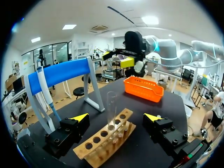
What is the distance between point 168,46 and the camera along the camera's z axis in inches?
9.16

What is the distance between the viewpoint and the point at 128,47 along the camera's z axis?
261 mm

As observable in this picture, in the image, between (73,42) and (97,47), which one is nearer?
(73,42)

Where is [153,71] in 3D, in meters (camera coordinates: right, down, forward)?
(1.981, -0.813, 3.468)

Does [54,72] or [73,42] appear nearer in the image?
[54,72]

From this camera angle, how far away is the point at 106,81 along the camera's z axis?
8.730 ft

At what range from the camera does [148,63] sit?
3.442 metres

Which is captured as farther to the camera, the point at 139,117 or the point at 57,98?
the point at 57,98

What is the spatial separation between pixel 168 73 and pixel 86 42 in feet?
16.218

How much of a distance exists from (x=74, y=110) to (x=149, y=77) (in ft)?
11.868

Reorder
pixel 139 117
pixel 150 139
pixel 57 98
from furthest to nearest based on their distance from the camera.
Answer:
pixel 57 98 → pixel 139 117 → pixel 150 139

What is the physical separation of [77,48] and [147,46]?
4.826m

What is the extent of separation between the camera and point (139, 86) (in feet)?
1.519

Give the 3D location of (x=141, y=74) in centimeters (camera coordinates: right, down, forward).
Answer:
(83.0, -41.2, 221.3)

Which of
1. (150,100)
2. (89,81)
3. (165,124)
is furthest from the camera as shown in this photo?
(89,81)

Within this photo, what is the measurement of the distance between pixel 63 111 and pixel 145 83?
0.625m

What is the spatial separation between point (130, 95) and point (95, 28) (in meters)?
4.349

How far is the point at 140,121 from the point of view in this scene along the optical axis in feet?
1.039

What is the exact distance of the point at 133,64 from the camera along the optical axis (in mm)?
201

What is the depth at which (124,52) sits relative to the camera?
26.8 cm

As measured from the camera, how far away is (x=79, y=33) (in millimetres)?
3414

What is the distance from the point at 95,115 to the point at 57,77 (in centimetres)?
25.1

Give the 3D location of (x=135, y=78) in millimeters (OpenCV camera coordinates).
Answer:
(173, -75, 611)
